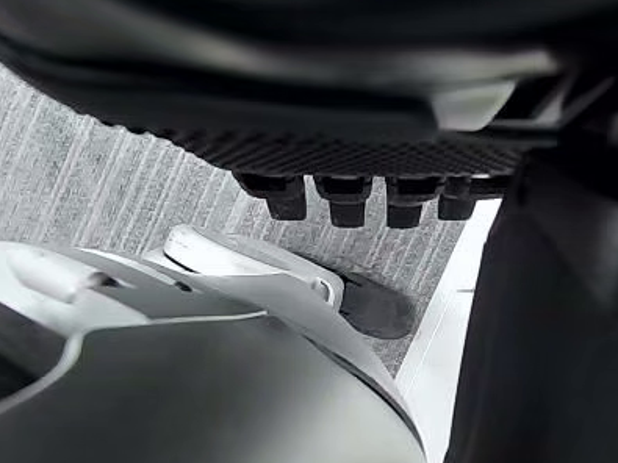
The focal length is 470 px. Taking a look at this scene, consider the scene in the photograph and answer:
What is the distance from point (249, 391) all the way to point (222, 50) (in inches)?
1.92

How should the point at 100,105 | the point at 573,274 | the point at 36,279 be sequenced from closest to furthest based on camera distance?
the point at 573,274 → the point at 100,105 → the point at 36,279

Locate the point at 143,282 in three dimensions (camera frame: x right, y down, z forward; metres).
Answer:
(-0.034, 0.011, 0.103)

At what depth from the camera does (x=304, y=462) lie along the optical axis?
0.221ft

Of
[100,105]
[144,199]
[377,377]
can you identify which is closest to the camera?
[100,105]

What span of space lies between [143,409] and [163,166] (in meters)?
0.601

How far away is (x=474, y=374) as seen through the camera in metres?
0.065

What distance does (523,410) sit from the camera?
55 millimetres

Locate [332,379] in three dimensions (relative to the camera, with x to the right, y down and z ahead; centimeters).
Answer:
(0.5, 2.9, 9.1)

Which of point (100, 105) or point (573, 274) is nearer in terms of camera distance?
point (573, 274)

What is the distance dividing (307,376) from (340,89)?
0.053 m

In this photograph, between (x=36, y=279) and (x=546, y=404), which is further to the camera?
(x=36, y=279)

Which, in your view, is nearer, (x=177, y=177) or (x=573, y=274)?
(x=573, y=274)

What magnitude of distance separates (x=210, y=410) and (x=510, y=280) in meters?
0.046

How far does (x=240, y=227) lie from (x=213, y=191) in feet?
0.180

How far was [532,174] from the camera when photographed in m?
0.056

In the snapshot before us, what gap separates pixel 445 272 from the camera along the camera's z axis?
59.1cm

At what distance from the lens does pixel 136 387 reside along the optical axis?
2.58 inches

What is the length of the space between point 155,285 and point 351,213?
67mm

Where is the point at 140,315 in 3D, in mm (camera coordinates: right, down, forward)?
(-29, 15, 84)

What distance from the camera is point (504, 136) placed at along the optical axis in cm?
6.1

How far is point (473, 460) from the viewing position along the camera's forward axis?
0.063 m

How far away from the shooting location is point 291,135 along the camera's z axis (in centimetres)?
7.2
